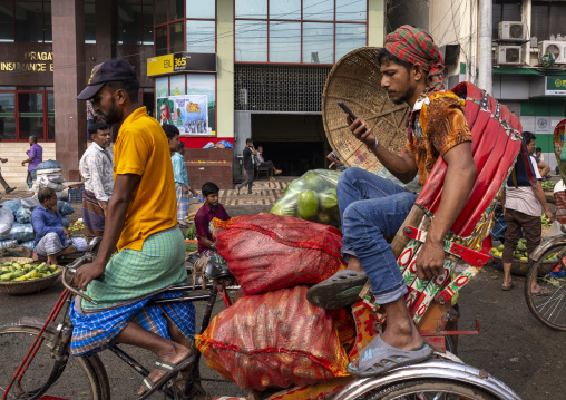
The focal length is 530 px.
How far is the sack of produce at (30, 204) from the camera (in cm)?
798.0
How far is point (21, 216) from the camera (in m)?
7.605
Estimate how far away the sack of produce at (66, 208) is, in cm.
905.5
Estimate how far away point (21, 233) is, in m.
7.430
